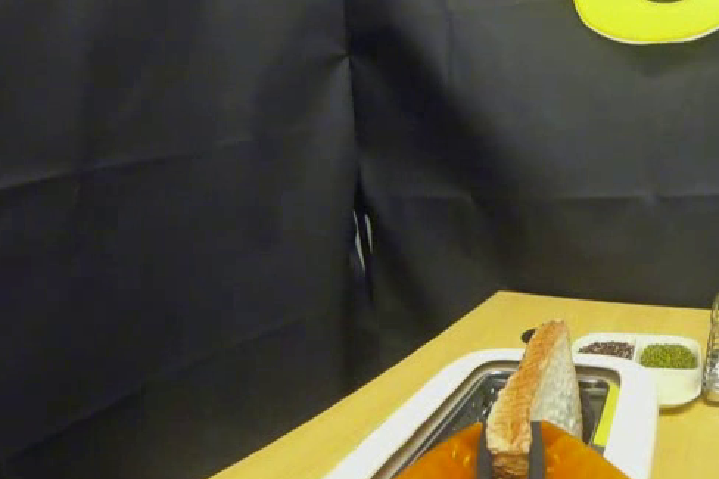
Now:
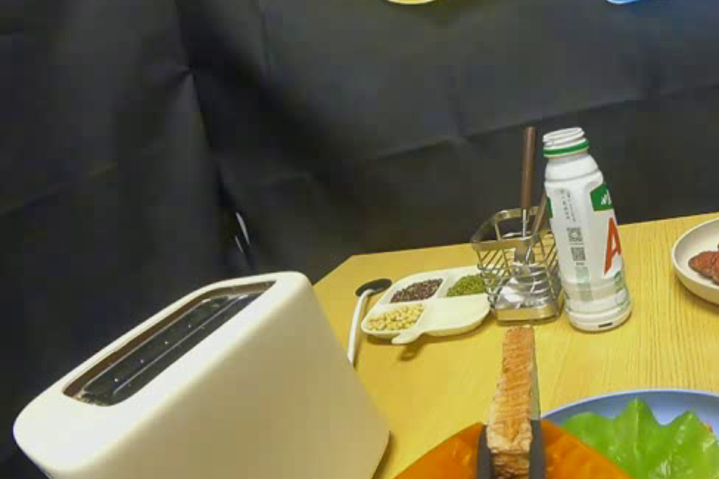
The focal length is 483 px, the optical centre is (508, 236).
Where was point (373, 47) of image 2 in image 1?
[572, 80]
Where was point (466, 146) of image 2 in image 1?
[657, 207]
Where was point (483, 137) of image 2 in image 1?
[676, 201]
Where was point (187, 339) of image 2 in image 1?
hidden
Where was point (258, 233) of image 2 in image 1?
[390, 243]
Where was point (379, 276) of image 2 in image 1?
[542, 321]
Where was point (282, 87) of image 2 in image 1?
[460, 99]
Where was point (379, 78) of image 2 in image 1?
[576, 113]
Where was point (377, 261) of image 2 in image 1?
[534, 304]
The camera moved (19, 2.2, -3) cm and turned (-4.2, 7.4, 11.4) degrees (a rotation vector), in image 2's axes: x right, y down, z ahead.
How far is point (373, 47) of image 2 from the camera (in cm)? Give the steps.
Same point in image 1: (572, 80)
Lens distortion: too large to triangulate
Estimated depth ≈ 78.3 cm
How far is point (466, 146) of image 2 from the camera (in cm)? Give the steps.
Same point in image 1: (657, 207)
Lens distortion: too large to triangulate
Estimated depth ≈ 80.7 cm
